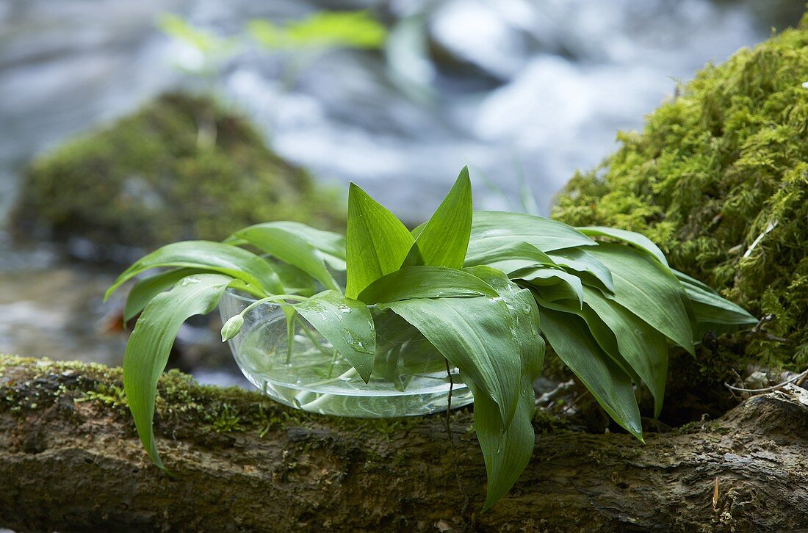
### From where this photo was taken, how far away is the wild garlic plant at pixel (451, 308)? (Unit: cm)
57.3cm.

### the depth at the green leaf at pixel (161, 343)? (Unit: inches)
23.3in from the camera.

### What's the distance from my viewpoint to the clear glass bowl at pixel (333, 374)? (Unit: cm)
It's 64.7cm away.

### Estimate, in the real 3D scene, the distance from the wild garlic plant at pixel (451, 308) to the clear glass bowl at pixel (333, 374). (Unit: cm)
Around 11.6cm, point to point.

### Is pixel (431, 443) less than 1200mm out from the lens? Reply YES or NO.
YES

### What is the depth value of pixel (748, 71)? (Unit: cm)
I'd estimate 79.3cm.

